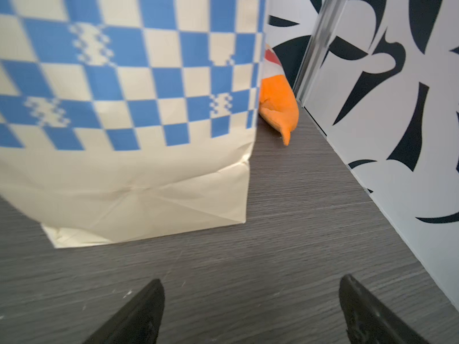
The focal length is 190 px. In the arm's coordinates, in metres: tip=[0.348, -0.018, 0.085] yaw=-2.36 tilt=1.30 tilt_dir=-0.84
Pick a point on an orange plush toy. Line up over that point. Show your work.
Orange plush toy: pixel (280, 104)
Spot straight below the gripper: (236, 323)
Offset right in the image ~ 0.044 m
Offset up in the image ~ 0.265 m
Image right, in the arm's axes = (cos(yaw), sin(yaw)) = (cos(-2.36), sin(-2.36)) = (-0.710, -0.704)
Image up, in the arm's axes = (-sin(yaw), cos(yaw)) = (0.704, -0.710)
Move = offset right * image right + offset up * image up = 0.044 * (-0.710, -0.704) + 0.265 * (0.704, -0.710) = (0.155, -0.219) m
Goal = tip + move = (0.348, -0.018) + (0.155, -0.219) = (0.503, -0.237) m
Length of the move = sqrt(0.155**2 + (-0.219)**2) = 0.268 m
Lined up to begin with (within 0.02 m)? 0.268 >= 0.02, so no
